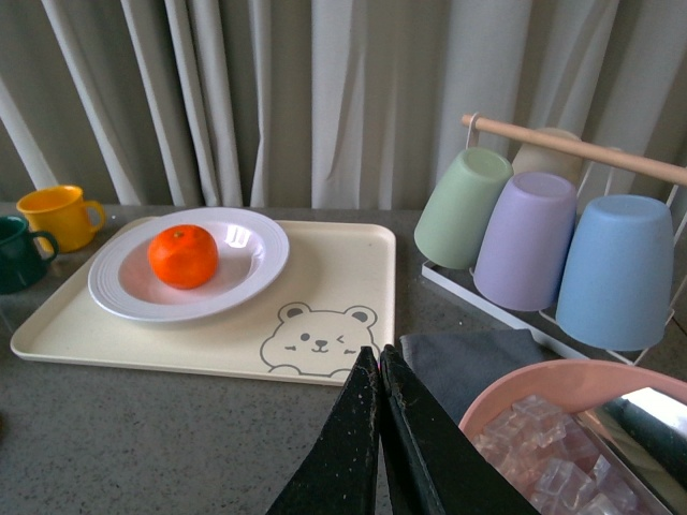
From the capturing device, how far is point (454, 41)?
1.643 ft

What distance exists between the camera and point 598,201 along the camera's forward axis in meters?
0.320

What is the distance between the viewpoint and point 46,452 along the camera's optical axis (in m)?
0.327

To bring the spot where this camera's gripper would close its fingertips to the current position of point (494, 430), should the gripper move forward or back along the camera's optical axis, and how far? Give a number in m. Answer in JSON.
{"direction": "forward", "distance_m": 0.147}

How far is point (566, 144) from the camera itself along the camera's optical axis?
0.382 meters

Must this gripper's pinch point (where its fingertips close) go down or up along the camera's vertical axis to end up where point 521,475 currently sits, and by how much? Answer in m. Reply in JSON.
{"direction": "down", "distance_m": 0.099}

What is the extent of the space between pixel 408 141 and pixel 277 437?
0.425m

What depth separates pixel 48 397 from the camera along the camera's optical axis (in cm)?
37.1

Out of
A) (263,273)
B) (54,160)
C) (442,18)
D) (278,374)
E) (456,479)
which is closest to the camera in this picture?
(456,479)

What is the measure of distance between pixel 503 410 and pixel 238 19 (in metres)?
0.514

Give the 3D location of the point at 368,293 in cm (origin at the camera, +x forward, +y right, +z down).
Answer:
(47.4, 2.8, 3.5)

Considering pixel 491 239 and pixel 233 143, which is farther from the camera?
pixel 233 143

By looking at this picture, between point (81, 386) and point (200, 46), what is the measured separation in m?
0.407

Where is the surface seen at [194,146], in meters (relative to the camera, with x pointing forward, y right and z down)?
(0.632, -0.221, -0.172)

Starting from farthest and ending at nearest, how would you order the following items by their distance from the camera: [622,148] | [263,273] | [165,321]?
1. [622,148]
2. [263,273]
3. [165,321]

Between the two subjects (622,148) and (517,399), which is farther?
(622,148)

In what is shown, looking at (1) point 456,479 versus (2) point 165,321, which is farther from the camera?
(2) point 165,321

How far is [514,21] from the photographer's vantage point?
17.92 inches

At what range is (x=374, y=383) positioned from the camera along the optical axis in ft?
0.274

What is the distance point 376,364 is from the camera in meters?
0.091

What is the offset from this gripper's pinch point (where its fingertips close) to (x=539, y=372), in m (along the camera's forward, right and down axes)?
(0.163, 0.113, 0.046)

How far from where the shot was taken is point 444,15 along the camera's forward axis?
498mm

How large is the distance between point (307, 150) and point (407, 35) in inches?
7.87

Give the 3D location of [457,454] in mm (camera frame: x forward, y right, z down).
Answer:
(66, 18, 30)

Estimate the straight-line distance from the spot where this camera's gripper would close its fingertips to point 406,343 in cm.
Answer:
30.1
